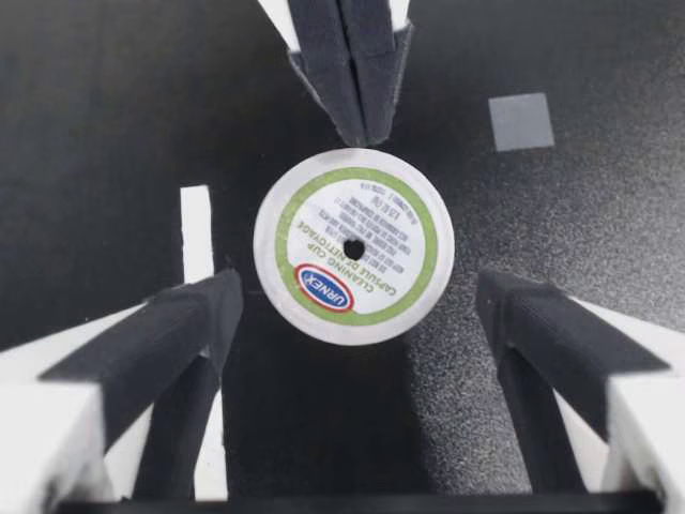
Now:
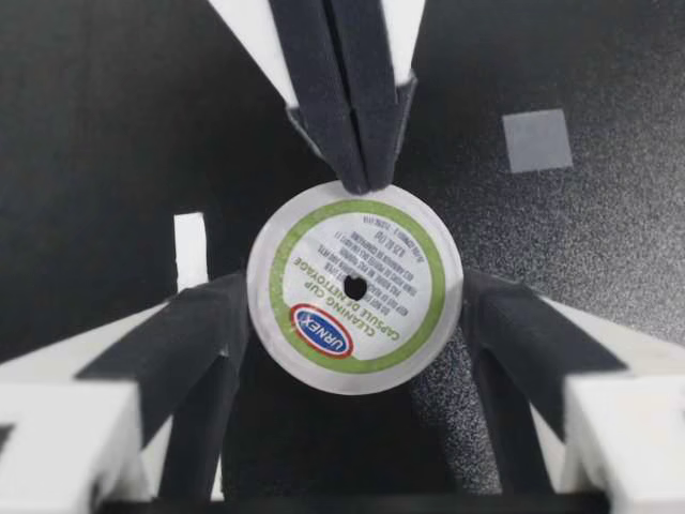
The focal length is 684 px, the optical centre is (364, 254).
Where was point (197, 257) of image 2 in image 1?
[202, 226]
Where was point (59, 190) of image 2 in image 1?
[73, 164]
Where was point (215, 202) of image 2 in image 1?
[219, 176]
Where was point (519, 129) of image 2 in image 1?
[504, 110]
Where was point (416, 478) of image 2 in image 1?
[407, 433]
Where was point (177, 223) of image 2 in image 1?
[183, 195]
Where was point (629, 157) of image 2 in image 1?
[607, 138]
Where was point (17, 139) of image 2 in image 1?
[35, 117]
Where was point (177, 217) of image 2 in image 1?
[183, 190]
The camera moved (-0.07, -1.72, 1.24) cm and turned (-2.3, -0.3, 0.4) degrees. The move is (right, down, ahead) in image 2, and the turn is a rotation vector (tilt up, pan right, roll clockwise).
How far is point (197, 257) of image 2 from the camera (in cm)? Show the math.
In image 1: (202, 226)
Lens distortion: small
With the camera's turn undone = (202, 226) rotated by (2.3, 0.3, -0.4) degrees = (205, 200)
Parallax in y = 200 - 257 = -57 px
Pixels from centre = 200 - 254 = -54 px
Depth = (focal length * move down - pixels from centre * move ahead) / parallax = (684 * (-1.72) - (-54) * 1.24) / (-57) = (-1176.48 - (-66.96)) / (-57) = -1109.52 / (-57) = 19.5 cm
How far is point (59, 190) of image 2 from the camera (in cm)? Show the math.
In image 1: (73, 164)
Lens distortion: small
With the camera's turn undone = (73, 164) rotated by (2.3, 0.3, -0.4) degrees = (75, 138)
Parallax in y = 138 - 190 = -52 px
Pixels from centre = 138 - 254 = -116 px
Depth = (focal length * move down - pixels from centre * move ahead) / parallax = (684 * (-1.72) - (-116) * 1.24) / (-52) = (-1176.48 - (-143.84)) / (-52) = -1032.64 / (-52) = 19.9 cm
